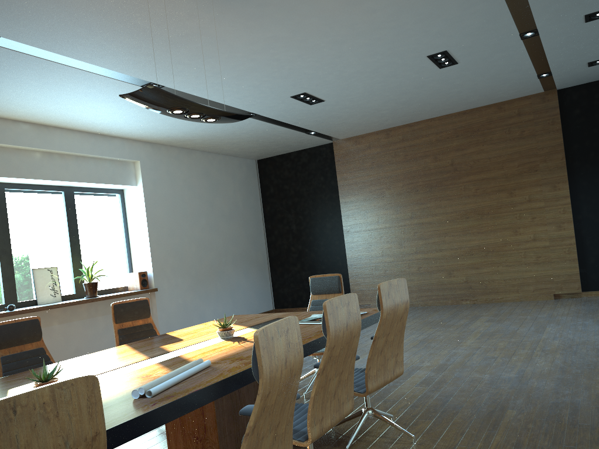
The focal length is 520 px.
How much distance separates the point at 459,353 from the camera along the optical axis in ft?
19.8

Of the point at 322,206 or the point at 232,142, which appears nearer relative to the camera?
the point at 232,142

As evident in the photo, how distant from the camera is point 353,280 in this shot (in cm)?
1127

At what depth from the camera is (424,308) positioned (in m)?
10.1

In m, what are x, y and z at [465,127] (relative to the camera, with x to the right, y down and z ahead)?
(3.18, -2.31, 9.93)

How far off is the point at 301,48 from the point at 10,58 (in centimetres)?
308

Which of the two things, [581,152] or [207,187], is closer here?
[581,152]

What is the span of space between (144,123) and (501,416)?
673 cm

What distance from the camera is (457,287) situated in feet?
33.3

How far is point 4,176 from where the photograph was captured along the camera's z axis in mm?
7256

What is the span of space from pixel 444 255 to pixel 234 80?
5.61 metres

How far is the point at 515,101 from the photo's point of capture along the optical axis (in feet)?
31.1

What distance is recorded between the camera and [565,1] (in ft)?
18.2

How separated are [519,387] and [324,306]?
2704 millimetres

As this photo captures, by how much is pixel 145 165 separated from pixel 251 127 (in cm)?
205

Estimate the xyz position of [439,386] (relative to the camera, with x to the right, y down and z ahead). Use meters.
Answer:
(1.29, 1.28, 4.79)

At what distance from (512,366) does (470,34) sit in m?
3.84

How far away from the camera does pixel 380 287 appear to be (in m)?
3.40

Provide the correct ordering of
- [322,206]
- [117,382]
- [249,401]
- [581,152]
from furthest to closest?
[322,206] > [581,152] > [249,401] > [117,382]

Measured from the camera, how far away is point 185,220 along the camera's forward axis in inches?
399

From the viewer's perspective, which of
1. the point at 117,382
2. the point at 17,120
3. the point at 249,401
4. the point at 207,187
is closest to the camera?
the point at 117,382

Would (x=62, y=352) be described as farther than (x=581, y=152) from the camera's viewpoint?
No

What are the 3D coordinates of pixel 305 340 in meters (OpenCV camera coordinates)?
(0.04, 0.61, 3.46)
